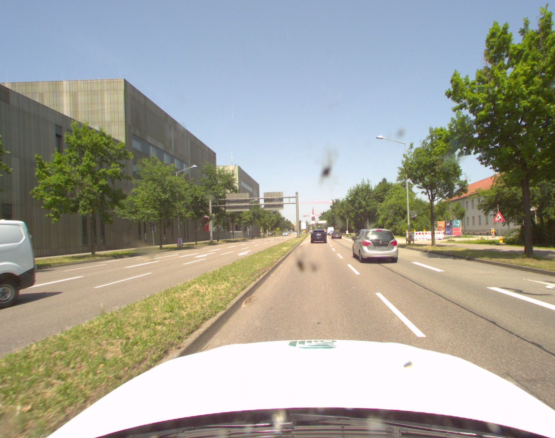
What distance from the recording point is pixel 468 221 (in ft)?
198

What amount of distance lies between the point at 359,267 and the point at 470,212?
61.1 meters

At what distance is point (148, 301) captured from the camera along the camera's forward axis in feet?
18.9

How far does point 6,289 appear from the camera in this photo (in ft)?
24.0

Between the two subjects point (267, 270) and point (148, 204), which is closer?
point (267, 270)

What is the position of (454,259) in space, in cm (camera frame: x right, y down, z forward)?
(856, 195, 1330)

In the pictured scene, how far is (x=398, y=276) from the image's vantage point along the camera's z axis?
349 inches

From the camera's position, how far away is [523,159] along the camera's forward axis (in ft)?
37.1

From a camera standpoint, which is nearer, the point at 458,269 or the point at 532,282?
the point at 532,282

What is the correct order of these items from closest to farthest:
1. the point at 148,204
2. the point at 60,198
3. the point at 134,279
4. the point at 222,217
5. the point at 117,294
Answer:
the point at 117,294, the point at 134,279, the point at 60,198, the point at 148,204, the point at 222,217

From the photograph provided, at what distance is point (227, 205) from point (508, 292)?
46832mm

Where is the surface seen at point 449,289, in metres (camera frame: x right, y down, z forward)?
(4.31, 1.73, 6.88)

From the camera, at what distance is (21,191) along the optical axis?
26804mm

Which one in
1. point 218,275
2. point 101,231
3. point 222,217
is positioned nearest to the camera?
point 218,275

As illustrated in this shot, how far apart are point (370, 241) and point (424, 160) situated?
37.0 feet

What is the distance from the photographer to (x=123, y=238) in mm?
39243

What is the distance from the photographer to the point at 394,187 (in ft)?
211

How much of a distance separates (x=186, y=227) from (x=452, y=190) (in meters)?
48.0

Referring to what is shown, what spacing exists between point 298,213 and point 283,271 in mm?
38543

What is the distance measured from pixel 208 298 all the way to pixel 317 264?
7.95m

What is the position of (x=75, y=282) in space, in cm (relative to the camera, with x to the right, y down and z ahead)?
(-703, 223, 1118)

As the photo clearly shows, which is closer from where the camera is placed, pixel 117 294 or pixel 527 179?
pixel 117 294

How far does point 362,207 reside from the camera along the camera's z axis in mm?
48283
